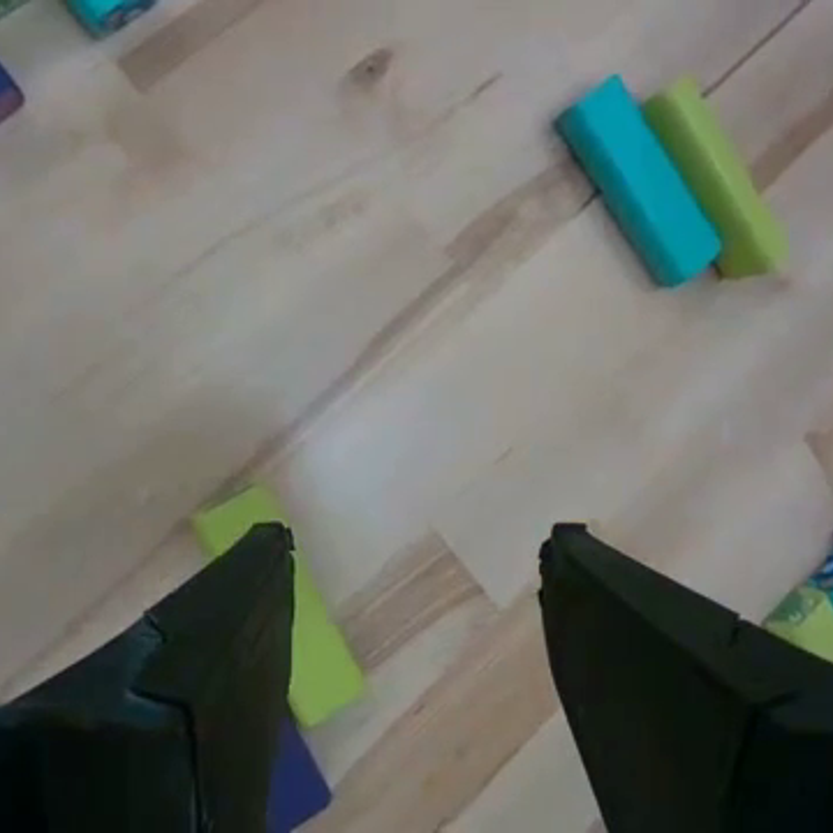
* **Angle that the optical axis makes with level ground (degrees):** 69
